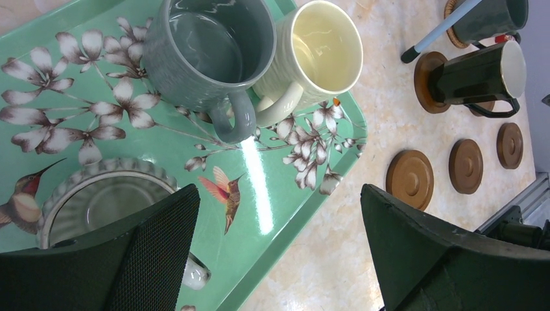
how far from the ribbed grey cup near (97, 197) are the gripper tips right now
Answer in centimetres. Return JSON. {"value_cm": 17.4}
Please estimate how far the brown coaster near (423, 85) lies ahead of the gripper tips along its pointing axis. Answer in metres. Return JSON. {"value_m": 0.317}
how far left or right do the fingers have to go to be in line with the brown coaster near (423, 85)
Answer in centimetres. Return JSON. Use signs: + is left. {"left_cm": -24.4}
